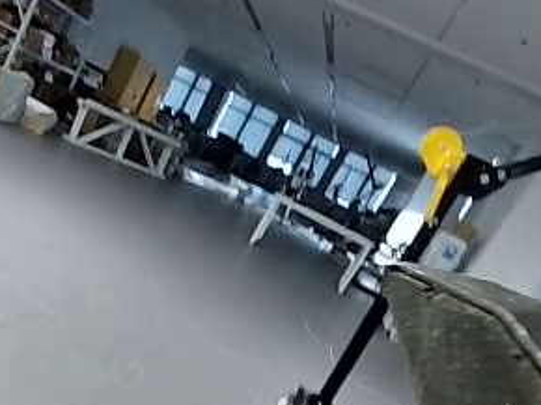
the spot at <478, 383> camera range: 3.0 inches.
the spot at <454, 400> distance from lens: 3.2 inches.
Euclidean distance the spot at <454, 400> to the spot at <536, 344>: 0.6 inches.
